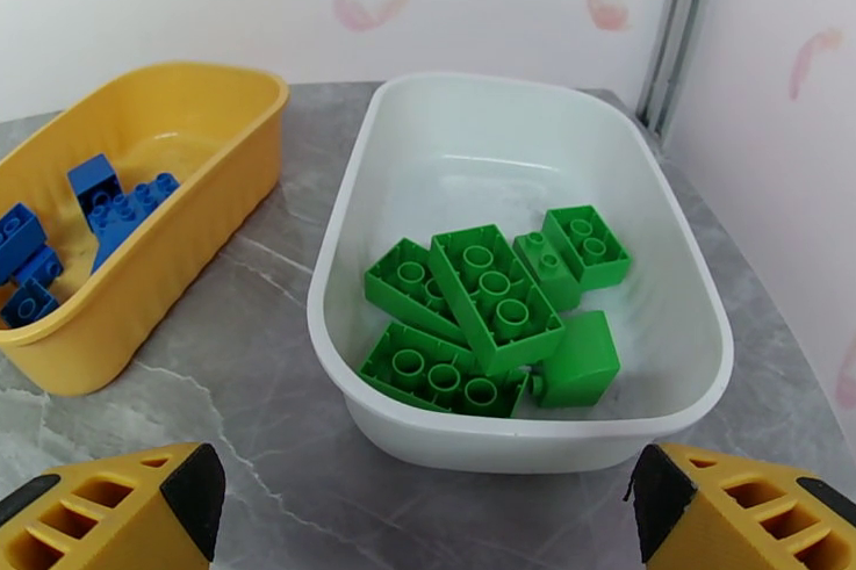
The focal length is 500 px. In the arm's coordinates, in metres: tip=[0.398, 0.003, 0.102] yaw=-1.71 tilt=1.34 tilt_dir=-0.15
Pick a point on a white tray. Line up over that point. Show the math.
White tray: pixel (455, 151)
Going straight down, the gripper lands at: (410, 564)
Error right in the image ≈ 0.025 m
Error up in the image ≈ 0.259 m
Image right, in the arm's axes = (cos(yaw), sin(yaw)) = (cos(-1.71), sin(-1.71)) = (-0.139, -0.990)
Image up, in the arm's axes = (-sin(yaw), cos(yaw)) = (0.990, -0.139)
Move = error right × image right + error up × image up = 0.025 × (-0.139, -0.990) + 0.259 × (0.990, -0.139) = (0.253, -0.061) m
Target = tip + move = (0.398, 0.003) + (0.253, -0.061) = (0.651, -0.058) m
Distance to move = √(0.253² + (-0.061)²) = 0.260 m
Already lined up (within 0.02 m)? 0.260 ≥ 0.02, so no
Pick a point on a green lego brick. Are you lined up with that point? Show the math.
Green lego brick: pixel (510, 325)
Going straight down, the gripper lands at: (410, 564)
Error right in the image ≈ 0.033 m
Error up in the image ≈ 0.080 m
Image right, in the arm's axes = (cos(yaw), sin(yaw)) = (cos(-1.71), sin(-1.71)) = (-0.139, -0.990)
Image up, in the arm's axes = (-sin(yaw), cos(yaw)) = (0.990, -0.139)
Move = error right × image right + error up × image up = 0.033 × (-0.139, -0.990) + 0.080 × (0.990, -0.139) = (0.075, -0.044) m
Target = tip + move = (0.398, 0.003) + (0.075, -0.044) = (0.473, -0.041) m
Distance to move = √(0.075² + (-0.044)²) = 0.087 m
Lined up (within 0.02 m)? 0.087 ≥ 0.02, so no
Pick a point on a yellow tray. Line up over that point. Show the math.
Yellow tray: pixel (194, 121)
Going straight down, the gripper lands at: (410, 564)
Error right in the image ≈ -0.169 m
Error up in the image ≈ 0.271 m
Image right, in the arm's axes = (cos(yaw), sin(yaw)) = (cos(-1.71), sin(-1.71)) = (-0.139, -0.990)
Image up, in the arm's axes = (-sin(yaw), cos(yaw)) = (0.990, -0.139)
Move = error right × image right + error up × image up = -0.169 × (-0.139, -0.990) + 0.271 × (0.990, -0.139) = (0.292, 0.130) m
Target = tip + move = (0.398, 0.003) + (0.292, 0.130) = (0.690, 0.133) m
Distance to move = √(0.292² + 0.130²) = 0.320 m
Already lined up (within 0.02 m)? 0.320 ≥ 0.02, so no
